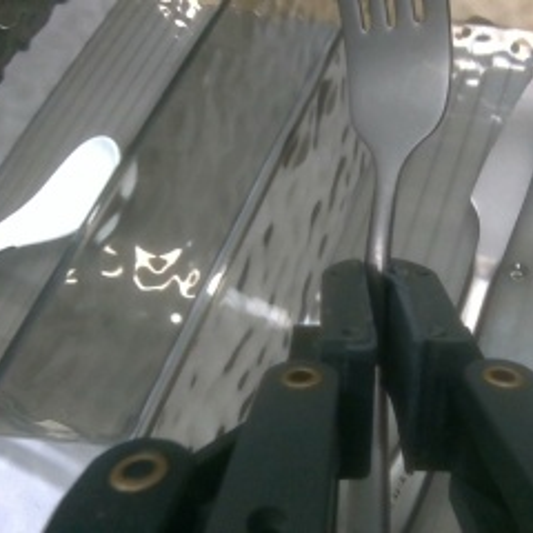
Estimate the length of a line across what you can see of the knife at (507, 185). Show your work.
True size ≈ 2.0 cm
Opposite edges: (480, 175), (526, 192)
Size in the image = √((526 − 480)² + (192 − 175)²) = 49 px
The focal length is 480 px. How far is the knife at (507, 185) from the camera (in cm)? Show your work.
Distance = focal length × true size / size in the image = 480 × 2.0 / 49 = 19.6 cm
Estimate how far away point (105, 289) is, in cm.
15.5
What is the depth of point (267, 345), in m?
0.199
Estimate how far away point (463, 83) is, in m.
0.235
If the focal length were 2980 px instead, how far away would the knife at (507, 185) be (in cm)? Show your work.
Distance = focal length × true size / size in the image = 2980 × 2.0 / 49 = 121.6 cm
